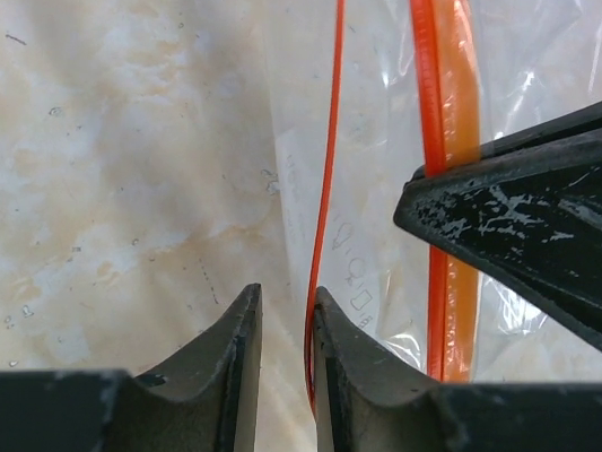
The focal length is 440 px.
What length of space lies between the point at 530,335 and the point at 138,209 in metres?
0.23

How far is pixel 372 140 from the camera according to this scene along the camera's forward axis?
0.24m

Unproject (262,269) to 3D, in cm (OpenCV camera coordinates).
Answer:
(-1.8, 2.0, 20.0)

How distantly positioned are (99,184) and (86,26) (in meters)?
0.07

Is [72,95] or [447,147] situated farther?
[72,95]

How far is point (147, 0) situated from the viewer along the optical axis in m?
0.19

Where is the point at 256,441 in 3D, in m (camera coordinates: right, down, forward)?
(-0.019, 0.094, 0.188)

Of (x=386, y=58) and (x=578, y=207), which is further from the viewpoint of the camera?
(x=386, y=58)

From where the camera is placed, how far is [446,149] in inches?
4.11

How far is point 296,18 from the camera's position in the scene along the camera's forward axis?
0.743 ft

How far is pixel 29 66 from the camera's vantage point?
17.0 cm

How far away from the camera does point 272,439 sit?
0.19 meters

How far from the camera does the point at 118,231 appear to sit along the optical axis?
17.6cm

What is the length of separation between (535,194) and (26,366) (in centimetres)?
17.2

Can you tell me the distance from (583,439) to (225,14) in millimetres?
219

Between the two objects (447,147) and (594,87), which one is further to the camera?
(594,87)

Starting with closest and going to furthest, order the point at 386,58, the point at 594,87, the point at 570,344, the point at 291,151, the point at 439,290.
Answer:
the point at 439,290 < the point at 291,151 < the point at 386,58 < the point at 570,344 < the point at 594,87

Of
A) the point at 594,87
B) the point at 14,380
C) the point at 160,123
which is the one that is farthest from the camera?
the point at 594,87

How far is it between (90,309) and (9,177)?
0.191 ft

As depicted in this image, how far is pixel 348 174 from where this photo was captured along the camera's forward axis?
0.23 m

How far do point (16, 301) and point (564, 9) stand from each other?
0.38 m

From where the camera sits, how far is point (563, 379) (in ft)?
0.90

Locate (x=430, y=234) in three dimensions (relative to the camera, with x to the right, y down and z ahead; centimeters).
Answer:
(3.1, 0.2, 10.7)
